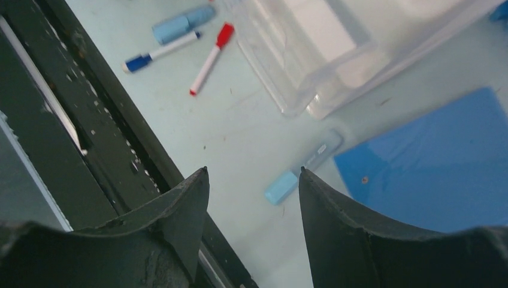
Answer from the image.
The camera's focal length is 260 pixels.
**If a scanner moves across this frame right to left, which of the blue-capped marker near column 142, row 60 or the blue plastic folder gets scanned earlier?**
the blue plastic folder

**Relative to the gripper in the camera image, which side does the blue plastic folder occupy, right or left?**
right

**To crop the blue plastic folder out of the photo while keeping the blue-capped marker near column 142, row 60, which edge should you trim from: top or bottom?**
bottom

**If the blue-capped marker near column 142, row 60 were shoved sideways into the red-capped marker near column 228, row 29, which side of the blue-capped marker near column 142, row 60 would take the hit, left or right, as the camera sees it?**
right

